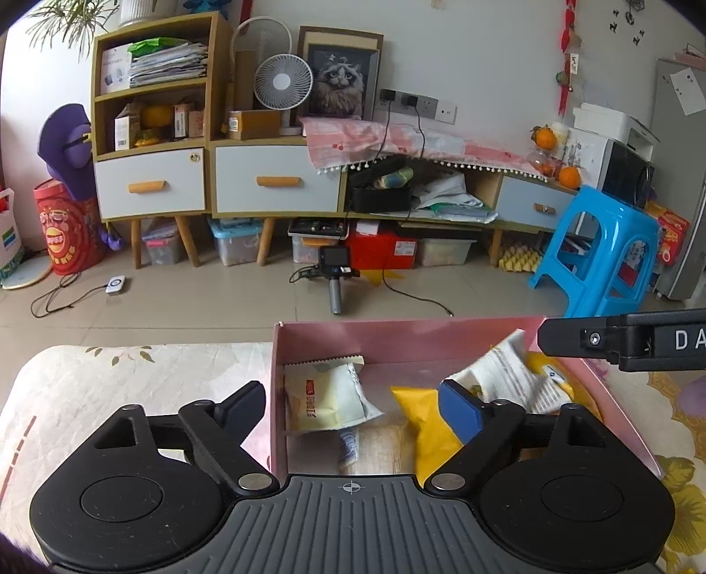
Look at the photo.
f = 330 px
Input: Say which is more distant from the camera: the pink box at (397, 338) or pixel (334, 258).
Output: pixel (334, 258)
Input: Work out how far pixel (352, 296) is from the camera's viewpoint. Use inches.
Output: 37.7 in
Input: Of pixel (396, 354) and pixel (474, 303), which has the smaller depth?
Output: pixel (396, 354)
Input: does the camera sit more than 17 in from pixel (459, 145)
(Y/N)
Output: Y
Input: Quick one: pixel (272, 147) or pixel (205, 217), which is farther out from the camera?
Output: pixel (205, 217)
Input: Estimate the true distance between pixel (334, 258) and the pink box at (397, 338). Use inches.
Output: 24.3 in
